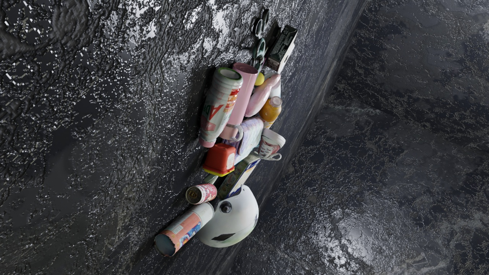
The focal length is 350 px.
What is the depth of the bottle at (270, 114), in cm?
120.6
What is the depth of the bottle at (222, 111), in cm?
82.0
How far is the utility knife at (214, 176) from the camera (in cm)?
114.5
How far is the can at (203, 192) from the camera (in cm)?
103.5
